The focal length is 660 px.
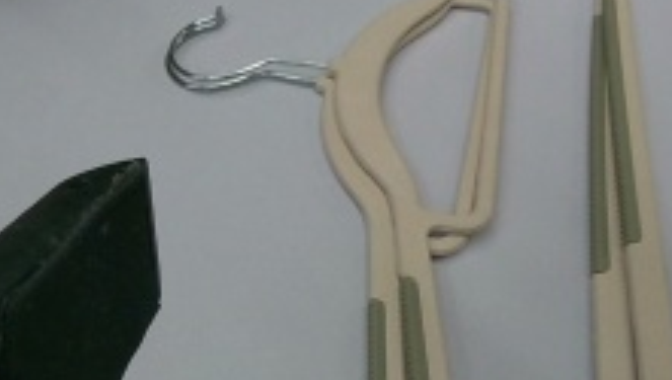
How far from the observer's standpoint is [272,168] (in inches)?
10.47

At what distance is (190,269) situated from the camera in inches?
9.36

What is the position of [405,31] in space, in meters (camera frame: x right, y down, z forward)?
(0.034, -0.075, 0.310)

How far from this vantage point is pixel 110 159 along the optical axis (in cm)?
27.4

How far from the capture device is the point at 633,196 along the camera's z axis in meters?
0.238

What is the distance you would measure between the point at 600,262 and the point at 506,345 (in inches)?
1.82

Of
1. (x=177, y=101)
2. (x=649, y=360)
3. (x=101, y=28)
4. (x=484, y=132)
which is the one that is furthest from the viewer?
(x=101, y=28)

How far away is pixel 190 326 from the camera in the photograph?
8.81 inches

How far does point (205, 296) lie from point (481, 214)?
4.03 inches

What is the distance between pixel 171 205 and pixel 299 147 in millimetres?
55

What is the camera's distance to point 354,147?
0.267m

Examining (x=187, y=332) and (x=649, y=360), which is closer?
(x=649, y=360)

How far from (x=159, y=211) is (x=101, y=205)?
0.582 feet

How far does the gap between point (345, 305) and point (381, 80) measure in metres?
0.114

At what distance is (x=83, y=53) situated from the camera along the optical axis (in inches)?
12.51

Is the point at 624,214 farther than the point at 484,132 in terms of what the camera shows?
No

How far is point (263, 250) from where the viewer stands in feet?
0.791

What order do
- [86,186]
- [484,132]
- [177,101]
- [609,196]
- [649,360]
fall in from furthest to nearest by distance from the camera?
[177,101]
[484,132]
[609,196]
[649,360]
[86,186]

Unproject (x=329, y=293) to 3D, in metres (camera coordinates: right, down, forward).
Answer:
(-0.002, 0.035, 0.229)

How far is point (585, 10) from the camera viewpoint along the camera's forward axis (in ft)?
1.052

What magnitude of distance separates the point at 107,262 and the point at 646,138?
237 millimetres

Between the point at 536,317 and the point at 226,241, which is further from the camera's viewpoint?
the point at 226,241

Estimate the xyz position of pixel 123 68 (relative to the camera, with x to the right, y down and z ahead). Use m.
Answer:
(-0.098, -0.057, 0.309)
